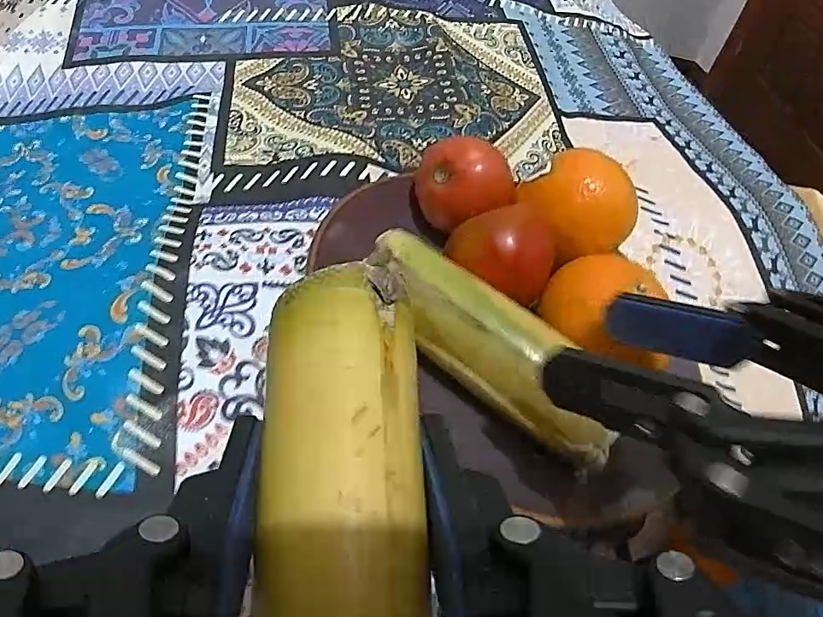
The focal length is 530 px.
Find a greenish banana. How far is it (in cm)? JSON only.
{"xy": [479, 327], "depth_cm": 17.5}
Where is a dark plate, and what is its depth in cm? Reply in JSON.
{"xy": [359, 233], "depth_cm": 23.0}
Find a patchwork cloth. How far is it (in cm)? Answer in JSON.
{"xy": [0, 276], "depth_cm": 20.3}
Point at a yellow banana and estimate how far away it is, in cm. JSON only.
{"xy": [342, 515], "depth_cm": 8.4}
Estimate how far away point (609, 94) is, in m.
0.368
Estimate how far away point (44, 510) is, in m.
0.148
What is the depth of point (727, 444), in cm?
8.7
